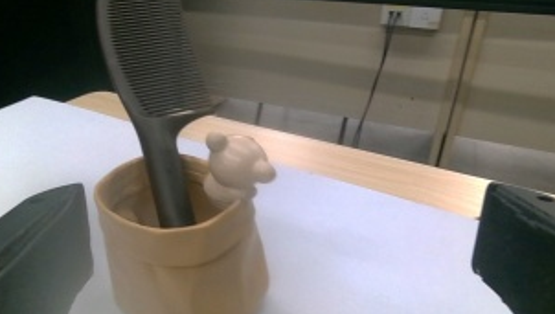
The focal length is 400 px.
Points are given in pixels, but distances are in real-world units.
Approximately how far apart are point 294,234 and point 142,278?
127mm

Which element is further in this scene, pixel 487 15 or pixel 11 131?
pixel 487 15

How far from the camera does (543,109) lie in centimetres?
122.6

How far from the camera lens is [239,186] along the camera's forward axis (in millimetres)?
180

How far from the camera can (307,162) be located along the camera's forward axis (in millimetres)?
411

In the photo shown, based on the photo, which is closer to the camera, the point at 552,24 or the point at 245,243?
the point at 245,243

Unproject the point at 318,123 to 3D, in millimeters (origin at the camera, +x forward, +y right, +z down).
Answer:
(2085, 207, -168)

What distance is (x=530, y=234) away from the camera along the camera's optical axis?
7.8 centimetres

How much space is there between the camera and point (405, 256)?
26.3 cm

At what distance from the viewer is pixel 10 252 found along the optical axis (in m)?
0.057

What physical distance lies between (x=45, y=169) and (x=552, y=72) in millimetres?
1297

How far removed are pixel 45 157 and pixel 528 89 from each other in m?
1.287

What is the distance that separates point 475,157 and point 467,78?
30.8 centimetres

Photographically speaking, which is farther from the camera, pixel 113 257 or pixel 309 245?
pixel 309 245

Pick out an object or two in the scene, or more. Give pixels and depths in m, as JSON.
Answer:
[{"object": "holder", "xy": [182, 269], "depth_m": 0.169}, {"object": "comb", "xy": [151, 59], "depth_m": 0.221}]

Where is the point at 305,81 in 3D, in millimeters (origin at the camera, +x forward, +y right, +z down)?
(1526, 103, -282)

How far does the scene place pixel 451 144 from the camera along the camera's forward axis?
1401 millimetres

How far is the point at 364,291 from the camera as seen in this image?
0.774ft
